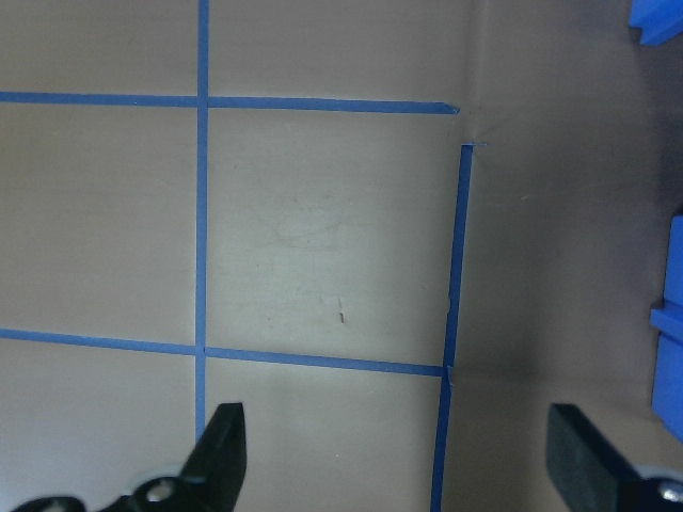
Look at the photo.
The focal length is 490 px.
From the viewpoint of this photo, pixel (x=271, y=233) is 463mm away.
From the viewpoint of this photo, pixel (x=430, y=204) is 443mm away.
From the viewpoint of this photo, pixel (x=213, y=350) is 486mm away.
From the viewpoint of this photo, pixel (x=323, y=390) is 479mm away.
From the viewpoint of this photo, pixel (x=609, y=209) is 426mm away.
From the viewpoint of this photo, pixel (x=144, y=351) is 495mm away.
